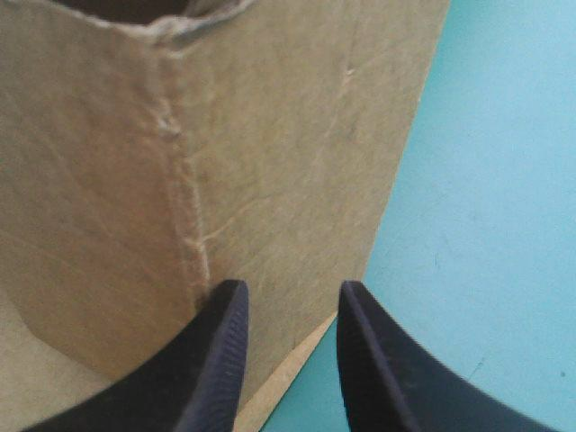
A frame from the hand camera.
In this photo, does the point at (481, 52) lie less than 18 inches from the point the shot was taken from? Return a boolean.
True
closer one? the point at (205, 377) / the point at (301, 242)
The point at (205, 377)
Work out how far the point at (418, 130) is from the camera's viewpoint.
Roughly 11.7 inches
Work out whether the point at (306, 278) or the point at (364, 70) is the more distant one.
The point at (306, 278)
